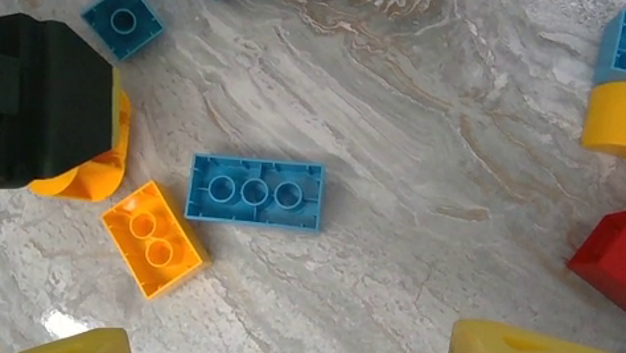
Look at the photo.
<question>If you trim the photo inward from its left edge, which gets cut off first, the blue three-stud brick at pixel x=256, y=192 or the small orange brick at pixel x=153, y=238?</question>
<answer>The small orange brick.</answer>
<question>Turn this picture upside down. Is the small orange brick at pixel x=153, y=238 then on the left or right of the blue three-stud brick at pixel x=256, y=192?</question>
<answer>Right.</answer>
